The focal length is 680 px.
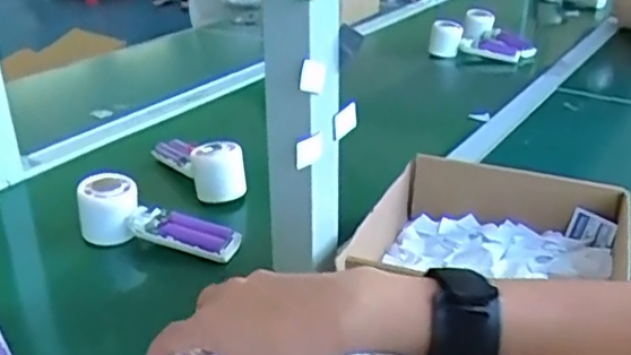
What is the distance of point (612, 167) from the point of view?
1172mm

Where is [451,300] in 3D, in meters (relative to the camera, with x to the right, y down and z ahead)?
(0.068, 0.061, 0.337)

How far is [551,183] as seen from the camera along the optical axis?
2.075 feet

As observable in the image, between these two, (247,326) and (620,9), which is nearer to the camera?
(247,326)

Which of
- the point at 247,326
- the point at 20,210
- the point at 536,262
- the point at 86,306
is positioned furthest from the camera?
the point at 86,306

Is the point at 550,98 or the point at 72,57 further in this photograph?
the point at 72,57

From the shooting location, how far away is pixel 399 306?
346 millimetres

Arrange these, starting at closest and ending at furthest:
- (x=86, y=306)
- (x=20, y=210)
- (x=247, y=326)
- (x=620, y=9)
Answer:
(x=247, y=326), (x=20, y=210), (x=86, y=306), (x=620, y=9)

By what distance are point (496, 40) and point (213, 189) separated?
2.581ft

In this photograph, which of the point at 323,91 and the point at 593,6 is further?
the point at 593,6

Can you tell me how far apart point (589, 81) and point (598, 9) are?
0.36 meters

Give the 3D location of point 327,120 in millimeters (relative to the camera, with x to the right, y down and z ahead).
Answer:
(9, -43, 506)

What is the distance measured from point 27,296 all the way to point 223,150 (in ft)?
1.08

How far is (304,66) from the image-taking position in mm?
462

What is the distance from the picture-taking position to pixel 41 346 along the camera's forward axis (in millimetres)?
853

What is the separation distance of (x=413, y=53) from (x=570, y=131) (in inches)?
14.85

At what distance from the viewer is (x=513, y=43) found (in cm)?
127.3

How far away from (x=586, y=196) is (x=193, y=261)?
0.38m

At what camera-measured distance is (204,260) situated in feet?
2.18

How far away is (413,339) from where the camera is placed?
347 mm

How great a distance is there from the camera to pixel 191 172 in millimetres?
759

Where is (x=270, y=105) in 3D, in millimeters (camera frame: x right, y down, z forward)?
(-33, -54, 504)

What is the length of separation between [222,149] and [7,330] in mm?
359
